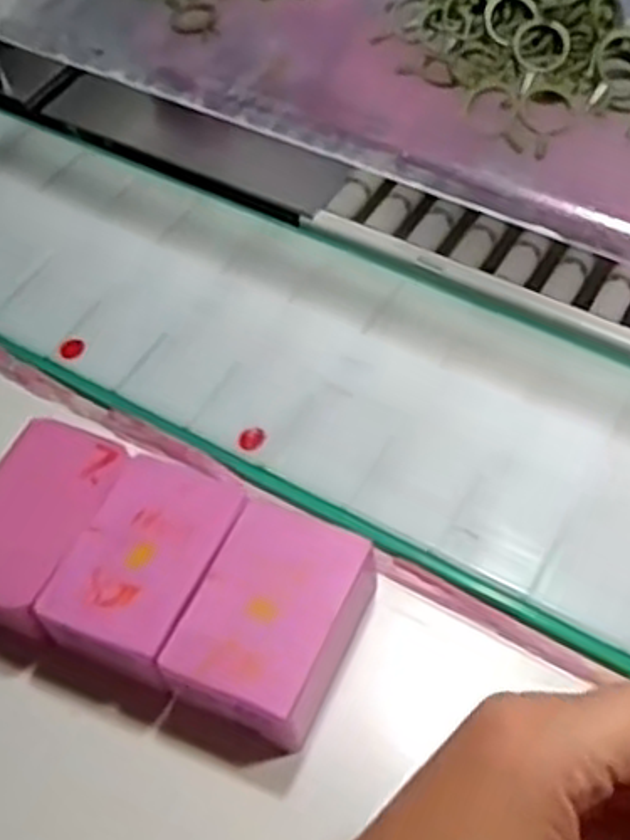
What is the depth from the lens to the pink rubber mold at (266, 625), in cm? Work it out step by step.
Edges: (320, 519), (218, 717)
Real size parallel to the image plane ≈ 7.6 cm
Size in the image = sqrt((320 - 218)^2 + (717 - 519)^2) = 223 px
Focal length ≈ 1040 px
Depth = focal length * real size / size in the image = 1040 * 7.6 / 223 = 35.4 cm
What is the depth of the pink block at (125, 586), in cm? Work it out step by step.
Edges: (177, 463), (91, 660)
Real size parallel to the image plane ≈ 7.6 cm
Size in the image = sqrt((177 - 91)^2 + (660 - 463)^2) = 215 px
Depth = focal length * real size / size in the image = 1040 * 7.6 / 215 = 36.8 cm
